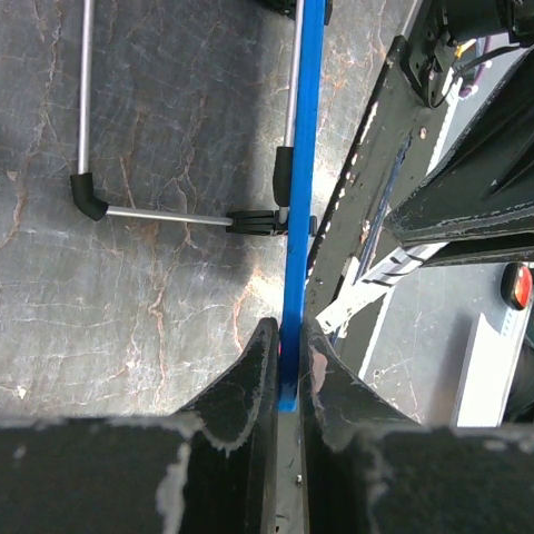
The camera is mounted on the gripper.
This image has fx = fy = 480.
Query: left or right to line up w/ the grey metal rod at pixel column 122, row 211? Tell me briefly.
Result: My answer: left.
Query: How far should I advance the hand so its fingertips are level with the grey metal rod at pixel column 122, row 211? Measure in cm. No need to be exact. Tell me briefly.
Result: I'd say 11 cm.
